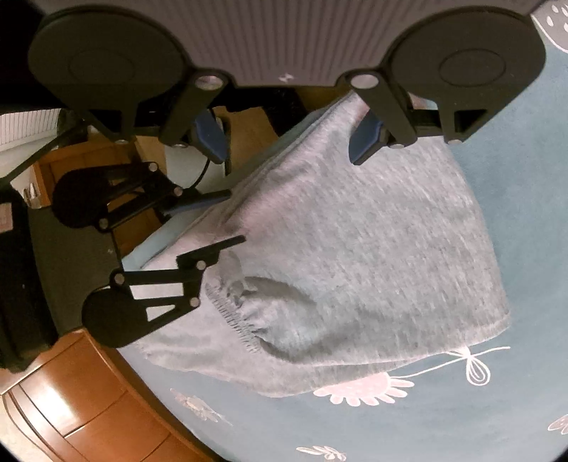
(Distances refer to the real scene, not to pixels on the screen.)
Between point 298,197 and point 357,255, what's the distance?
About 6.2cm.
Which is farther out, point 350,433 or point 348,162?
That would be point 350,433.
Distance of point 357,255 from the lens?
19.4cm, roughly.
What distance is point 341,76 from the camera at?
Estimated at 6.1cm.
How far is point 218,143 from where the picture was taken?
The depth is 12.1cm.
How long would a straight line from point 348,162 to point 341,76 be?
My estimate is 11.7cm.
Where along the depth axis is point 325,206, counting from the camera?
Approximately 19.4cm.
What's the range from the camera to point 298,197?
20.2cm.
